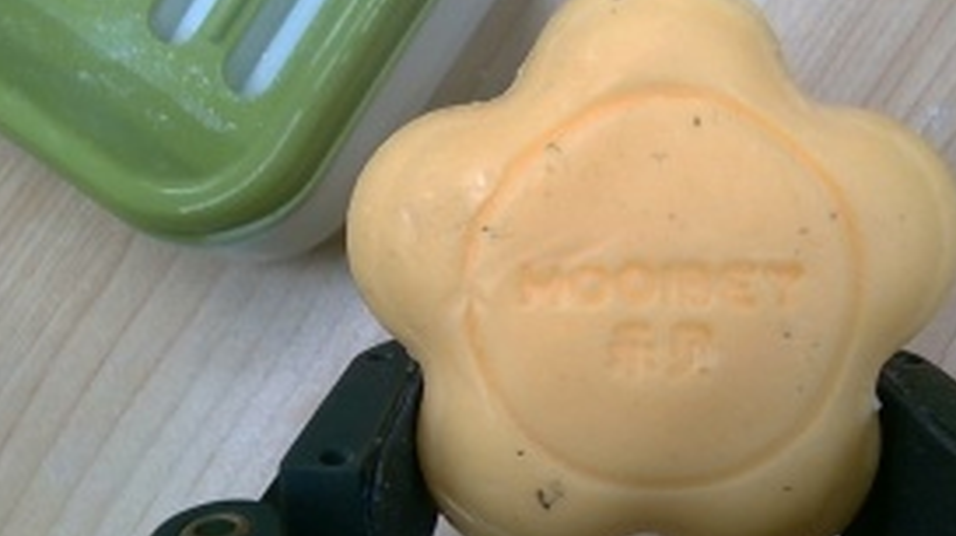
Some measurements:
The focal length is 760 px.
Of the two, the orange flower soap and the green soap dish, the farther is the green soap dish.
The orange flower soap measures 54 millimetres across.
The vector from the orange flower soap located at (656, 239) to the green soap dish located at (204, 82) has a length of 110 millimetres.
